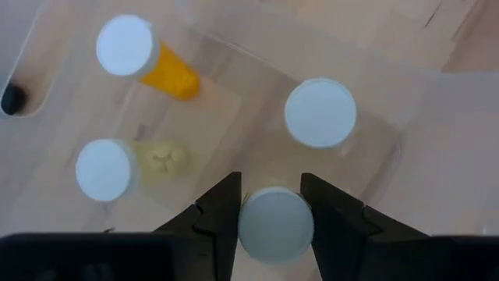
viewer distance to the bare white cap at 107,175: 10.6 centimetres.
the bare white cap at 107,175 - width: 2.6 centimetres.
